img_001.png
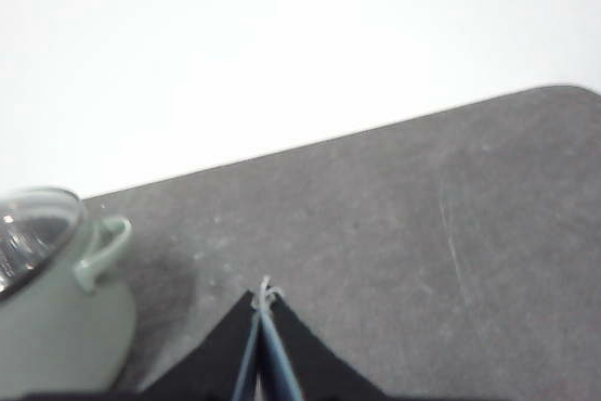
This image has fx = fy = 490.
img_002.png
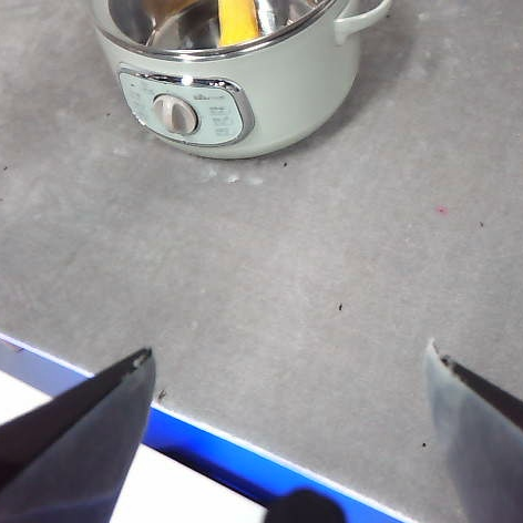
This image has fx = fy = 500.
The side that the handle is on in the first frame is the left.
